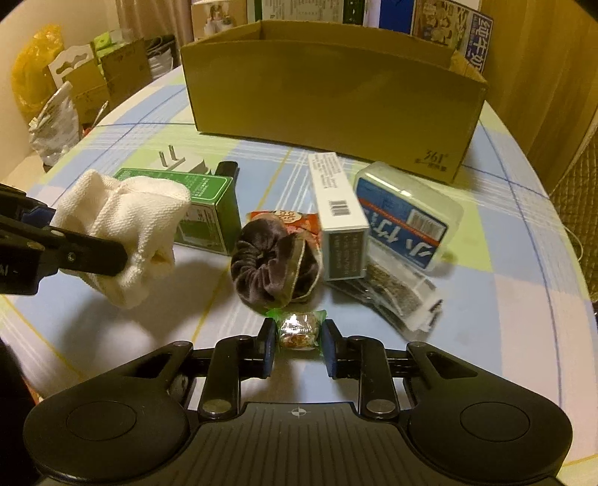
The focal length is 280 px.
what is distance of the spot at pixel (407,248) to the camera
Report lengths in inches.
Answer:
Roughly 8.1 inches
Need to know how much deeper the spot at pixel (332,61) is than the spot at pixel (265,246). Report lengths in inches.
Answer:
Roughly 1.3 inches
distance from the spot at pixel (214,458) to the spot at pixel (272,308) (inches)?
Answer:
Roughly 5.3 inches
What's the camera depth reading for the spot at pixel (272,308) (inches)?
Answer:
Roughly 6.9 inches
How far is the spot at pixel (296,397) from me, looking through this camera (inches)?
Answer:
Roughly 6.2 inches
